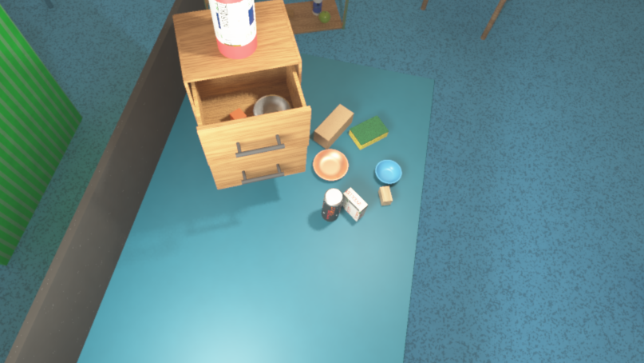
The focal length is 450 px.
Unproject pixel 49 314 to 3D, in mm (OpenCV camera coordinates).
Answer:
(-595, 290, 983)

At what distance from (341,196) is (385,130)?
336 mm

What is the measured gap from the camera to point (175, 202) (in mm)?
1358

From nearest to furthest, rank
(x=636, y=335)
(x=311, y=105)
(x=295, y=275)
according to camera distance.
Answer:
1. (x=295, y=275)
2. (x=311, y=105)
3. (x=636, y=335)

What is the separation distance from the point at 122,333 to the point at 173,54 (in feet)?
2.633

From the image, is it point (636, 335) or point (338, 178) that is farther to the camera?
point (636, 335)

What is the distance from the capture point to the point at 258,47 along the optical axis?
3.333 feet

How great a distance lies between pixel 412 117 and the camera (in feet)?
5.080

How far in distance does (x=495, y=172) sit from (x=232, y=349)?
1547mm

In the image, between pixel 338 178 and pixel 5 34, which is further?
pixel 5 34

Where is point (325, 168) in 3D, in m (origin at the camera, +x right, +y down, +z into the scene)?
(0.013, -0.042, 1.438)

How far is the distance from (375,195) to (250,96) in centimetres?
50.8

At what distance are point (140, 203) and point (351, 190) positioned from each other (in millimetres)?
626

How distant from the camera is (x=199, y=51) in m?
1.001

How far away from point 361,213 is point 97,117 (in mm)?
1528

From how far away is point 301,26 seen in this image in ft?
8.211

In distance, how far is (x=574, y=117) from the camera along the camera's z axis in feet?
7.769

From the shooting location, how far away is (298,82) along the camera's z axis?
102.7 cm

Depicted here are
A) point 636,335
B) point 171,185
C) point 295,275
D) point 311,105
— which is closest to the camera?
point 295,275

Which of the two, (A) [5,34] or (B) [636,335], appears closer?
(A) [5,34]

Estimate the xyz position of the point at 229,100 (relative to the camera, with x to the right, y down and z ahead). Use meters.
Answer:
(-0.232, -0.203, 1.137)

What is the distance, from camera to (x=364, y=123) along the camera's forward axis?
1.483 metres

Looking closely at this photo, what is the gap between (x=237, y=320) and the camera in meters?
1.225
